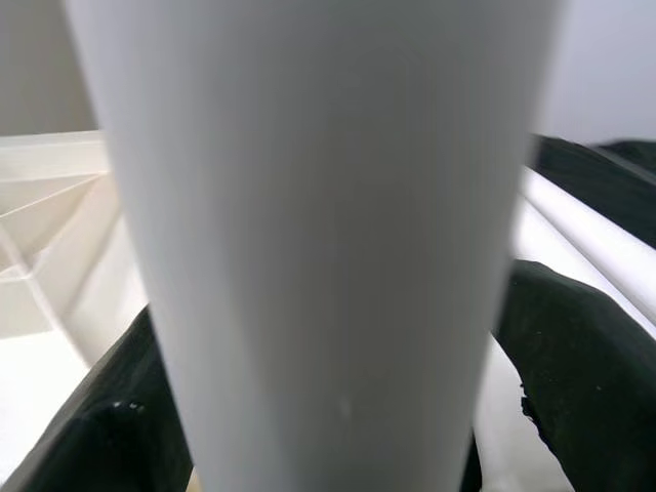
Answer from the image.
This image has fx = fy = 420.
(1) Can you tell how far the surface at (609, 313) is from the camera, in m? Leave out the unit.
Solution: 0.066
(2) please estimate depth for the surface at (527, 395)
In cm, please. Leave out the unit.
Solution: 7.7
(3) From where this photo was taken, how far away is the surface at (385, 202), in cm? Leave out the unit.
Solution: 4.4
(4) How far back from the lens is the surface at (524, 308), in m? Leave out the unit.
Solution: 0.076
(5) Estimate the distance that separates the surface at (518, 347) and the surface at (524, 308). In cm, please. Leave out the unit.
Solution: 0.9
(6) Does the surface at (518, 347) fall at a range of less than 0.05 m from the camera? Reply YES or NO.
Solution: NO
